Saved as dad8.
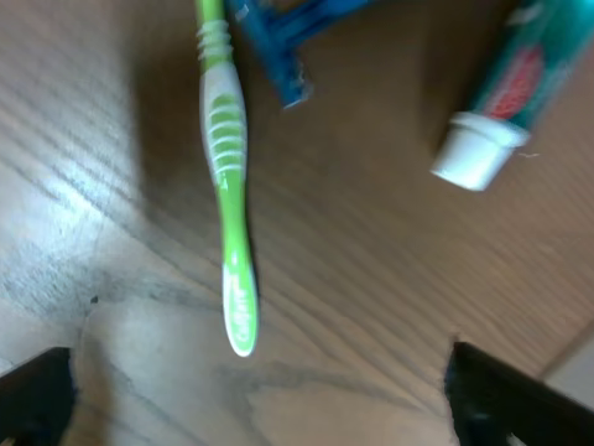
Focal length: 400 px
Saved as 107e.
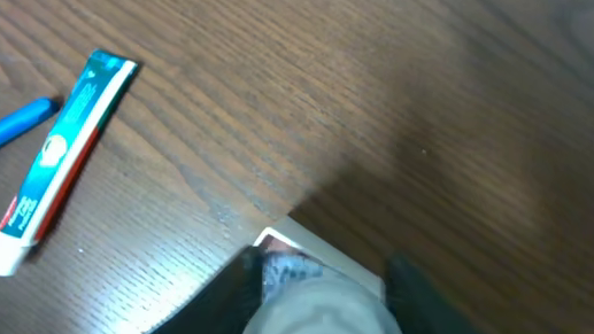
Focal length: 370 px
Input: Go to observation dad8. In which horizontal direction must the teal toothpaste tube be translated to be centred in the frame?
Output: Left.
